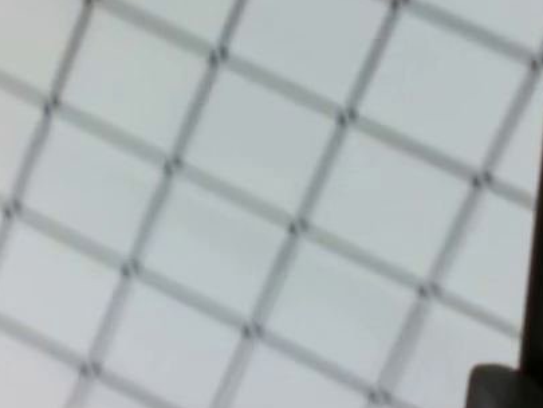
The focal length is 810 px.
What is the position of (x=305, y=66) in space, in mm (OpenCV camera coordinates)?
(11, -44, 263)

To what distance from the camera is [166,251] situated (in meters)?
0.266

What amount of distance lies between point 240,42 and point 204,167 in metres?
0.042

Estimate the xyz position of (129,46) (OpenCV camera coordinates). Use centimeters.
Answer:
(-4.6, -5.1, 26.2)

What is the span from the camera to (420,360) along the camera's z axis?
27.1 centimetres

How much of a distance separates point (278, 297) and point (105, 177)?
0.069m

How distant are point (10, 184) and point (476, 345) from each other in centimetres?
16.3

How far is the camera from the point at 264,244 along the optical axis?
267 mm

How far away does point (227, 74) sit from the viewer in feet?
0.864

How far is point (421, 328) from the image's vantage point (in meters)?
0.270

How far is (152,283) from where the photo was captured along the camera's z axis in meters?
0.266

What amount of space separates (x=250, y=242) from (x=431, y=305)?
62 millimetres

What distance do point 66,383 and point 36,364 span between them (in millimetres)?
12

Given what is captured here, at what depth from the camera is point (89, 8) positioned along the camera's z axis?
0.857ft

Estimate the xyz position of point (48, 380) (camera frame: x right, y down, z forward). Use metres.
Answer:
(-0.077, 0.061, 0.278)

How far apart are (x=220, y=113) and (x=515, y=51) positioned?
96 millimetres

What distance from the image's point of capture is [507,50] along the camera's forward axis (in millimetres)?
266

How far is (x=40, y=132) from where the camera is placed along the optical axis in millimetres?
265
